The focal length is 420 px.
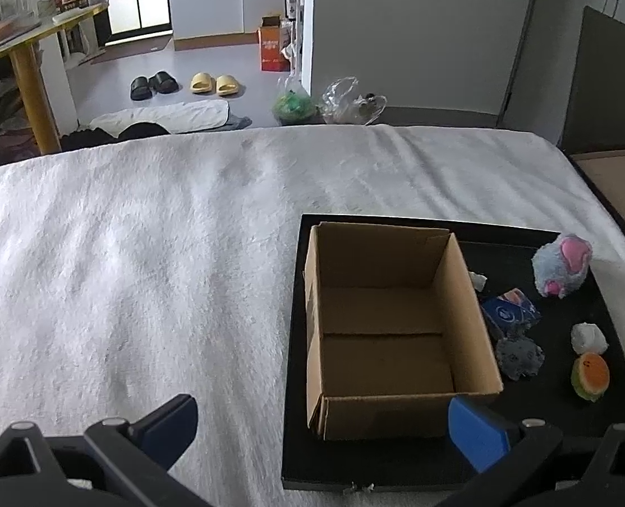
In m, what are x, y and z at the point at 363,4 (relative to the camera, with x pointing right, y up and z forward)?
(0.180, 0.932, 1.343)

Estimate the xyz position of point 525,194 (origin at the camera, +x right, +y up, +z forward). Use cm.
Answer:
(35.6, 10.8, 63.5)

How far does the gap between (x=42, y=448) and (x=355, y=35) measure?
1631 millimetres

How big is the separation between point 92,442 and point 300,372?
1.037ft

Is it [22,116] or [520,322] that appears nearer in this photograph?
[520,322]

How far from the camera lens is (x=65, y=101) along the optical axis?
60.85 inches

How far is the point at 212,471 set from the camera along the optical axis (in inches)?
12.92

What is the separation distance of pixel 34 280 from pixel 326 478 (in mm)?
468

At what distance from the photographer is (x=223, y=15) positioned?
231.4 centimetres

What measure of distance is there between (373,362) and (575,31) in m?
1.473

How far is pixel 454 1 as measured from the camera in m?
1.346

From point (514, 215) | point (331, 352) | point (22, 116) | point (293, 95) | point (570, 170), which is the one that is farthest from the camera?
point (293, 95)

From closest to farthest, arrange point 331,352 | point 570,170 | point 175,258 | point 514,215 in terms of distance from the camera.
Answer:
point 331,352 < point 175,258 < point 514,215 < point 570,170

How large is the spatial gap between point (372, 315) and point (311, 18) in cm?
133.9

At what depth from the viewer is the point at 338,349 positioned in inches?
16.16

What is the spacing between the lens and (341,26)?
1.403 m

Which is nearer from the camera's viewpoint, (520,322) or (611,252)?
(520,322)

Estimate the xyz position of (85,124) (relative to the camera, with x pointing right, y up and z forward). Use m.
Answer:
(-1.076, 0.644, 1.720)

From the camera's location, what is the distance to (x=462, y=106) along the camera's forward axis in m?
1.700

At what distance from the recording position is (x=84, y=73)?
2.289 metres

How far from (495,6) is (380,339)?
1.589 metres

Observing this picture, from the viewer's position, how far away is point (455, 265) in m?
0.395

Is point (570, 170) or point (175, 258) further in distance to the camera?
point (570, 170)
